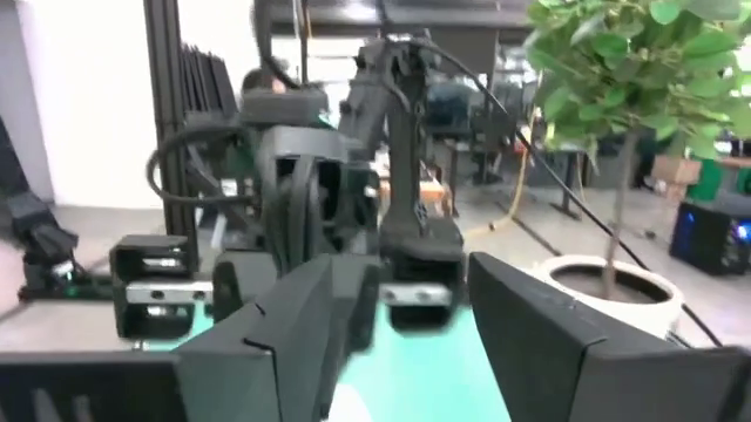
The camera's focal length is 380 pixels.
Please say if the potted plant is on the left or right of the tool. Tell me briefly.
Right!
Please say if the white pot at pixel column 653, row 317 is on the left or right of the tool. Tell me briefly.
Right!
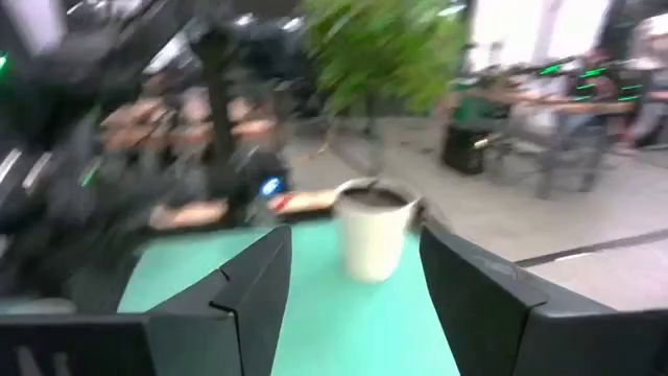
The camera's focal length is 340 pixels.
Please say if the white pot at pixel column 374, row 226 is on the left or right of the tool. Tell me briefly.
Right!
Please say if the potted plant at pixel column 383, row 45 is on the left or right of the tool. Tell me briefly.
Right!
